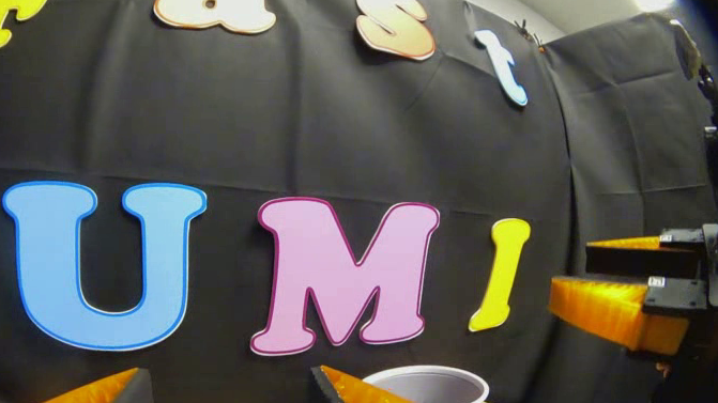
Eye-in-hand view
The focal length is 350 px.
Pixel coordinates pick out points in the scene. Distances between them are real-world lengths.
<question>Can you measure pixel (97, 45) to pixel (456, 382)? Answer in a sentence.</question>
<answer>The segment joining pixel (97, 45) and pixel (456, 382) has a length of 36 inches.</answer>
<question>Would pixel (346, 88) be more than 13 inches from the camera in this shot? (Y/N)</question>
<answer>Y</answer>
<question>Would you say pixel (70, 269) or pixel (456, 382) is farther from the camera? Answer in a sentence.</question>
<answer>Between pixel (70, 269) and pixel (456, 382), the one lying at greater depth is pixel (456, 382).</answer>
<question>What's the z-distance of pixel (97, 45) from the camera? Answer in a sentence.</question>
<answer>Measured from the camera, pixel (97, 45) is 15 inches away.</answer>
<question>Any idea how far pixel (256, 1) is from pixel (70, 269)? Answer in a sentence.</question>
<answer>A straight line from pixel (256, 1) to pixel (70, 269) would be 24 inches long.</answer>
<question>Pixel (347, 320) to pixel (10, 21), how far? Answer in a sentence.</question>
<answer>In the real scene, pixel (347, 320) and pixel (10, 21) are separated by 35 inches, point to point.</answer>
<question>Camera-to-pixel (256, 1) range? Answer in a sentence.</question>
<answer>The camera is separated from pixel (256, 1) by 20 inches.</answer>
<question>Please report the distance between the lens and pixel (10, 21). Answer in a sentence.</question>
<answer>Pixel (10, 21) appears at a camera distance of 11 inches.</answer>
